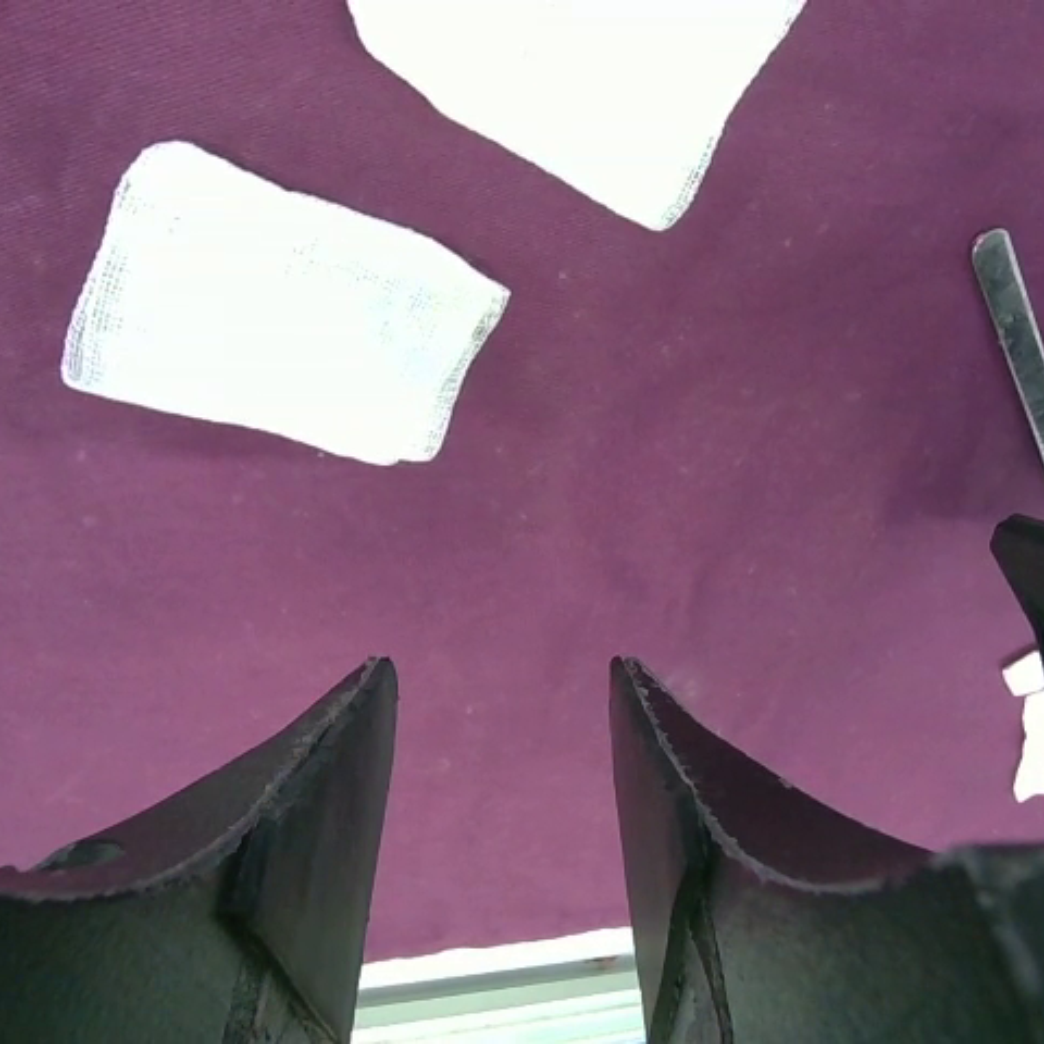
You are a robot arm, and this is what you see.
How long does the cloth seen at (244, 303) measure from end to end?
6.7 cm.
